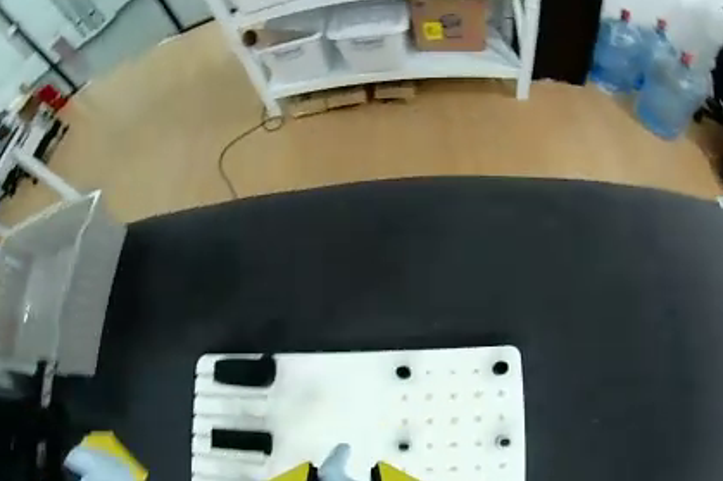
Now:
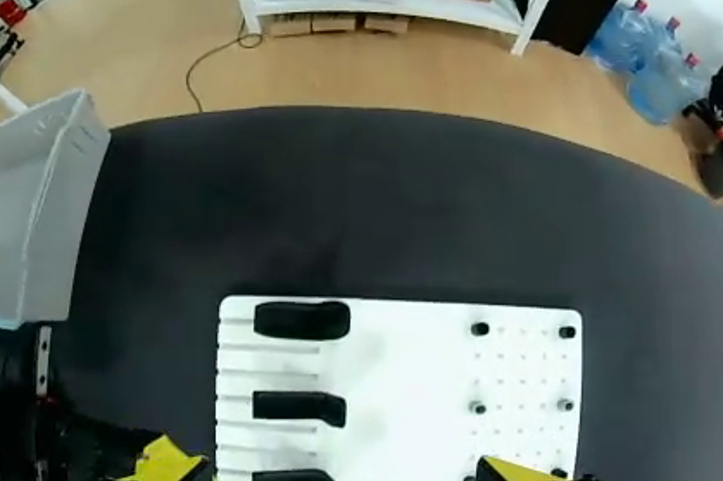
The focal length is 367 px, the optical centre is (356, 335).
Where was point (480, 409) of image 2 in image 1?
[406, 447]
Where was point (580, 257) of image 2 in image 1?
[519, 290]
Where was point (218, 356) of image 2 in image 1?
[195, 402]
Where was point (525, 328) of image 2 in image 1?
[455, 368]
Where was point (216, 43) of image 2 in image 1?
[243, 128]
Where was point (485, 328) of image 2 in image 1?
[407, 371]
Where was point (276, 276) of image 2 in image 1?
[241, 338]
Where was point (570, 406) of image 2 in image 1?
[507, 442]
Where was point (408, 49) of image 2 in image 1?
[418, 113]
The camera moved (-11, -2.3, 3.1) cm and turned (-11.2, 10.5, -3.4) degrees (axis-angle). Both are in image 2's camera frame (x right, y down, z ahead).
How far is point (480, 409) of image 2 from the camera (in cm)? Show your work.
Same point in image 1: (406, 447)
Lens distortion: too large to triangulate
Depth ≈ 25.7 cm
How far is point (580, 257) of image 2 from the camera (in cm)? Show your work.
Same point in image 1: (519, 290)
Lens distortion: too large to triangulate
Depth ≈ 28.1 cm
